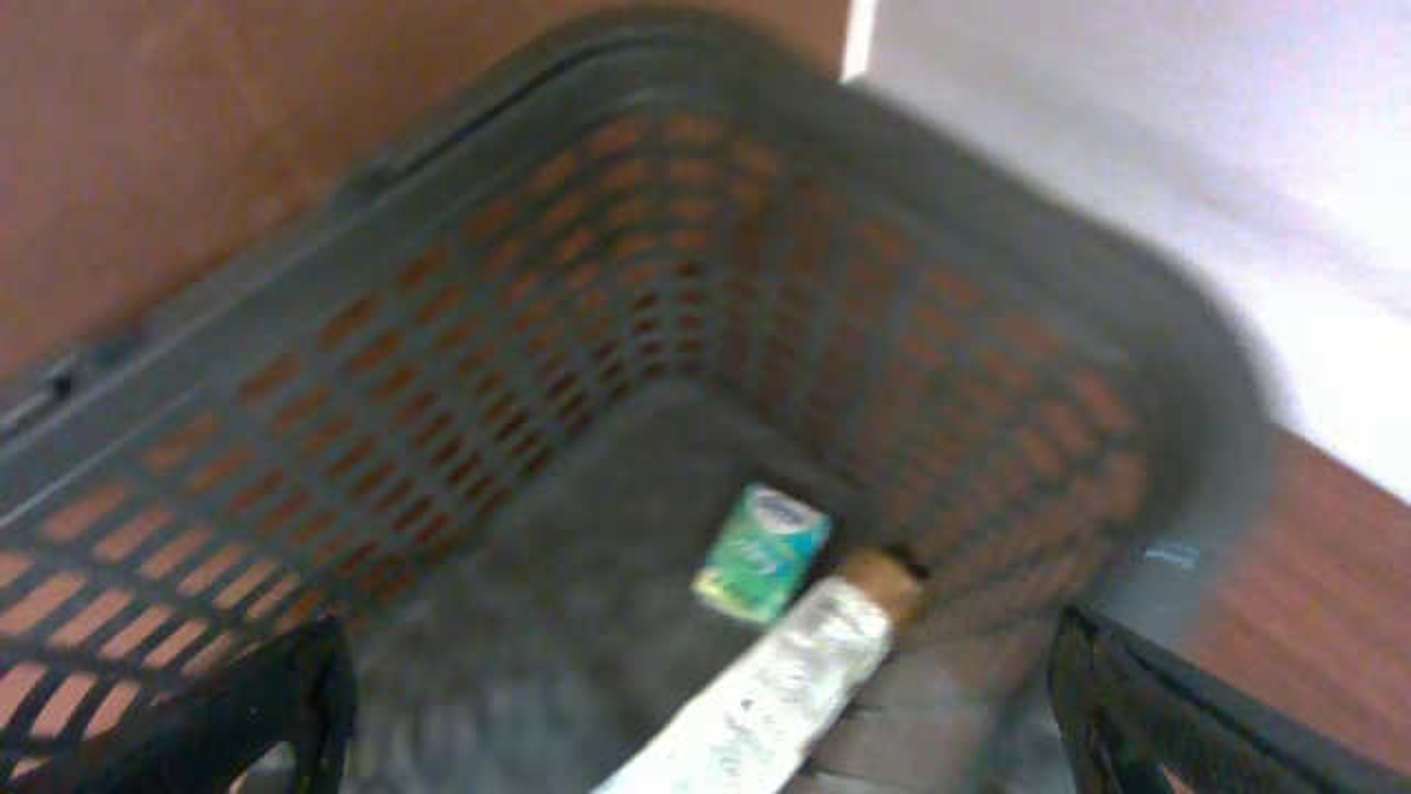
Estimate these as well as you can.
camera to the green pack distance pls
[inches] -> 16.2
Would a ruler show the green pack as wider than 0.84 inches? -> Yes.
Longest side of the green pack — how long? [inches] -> 3.0
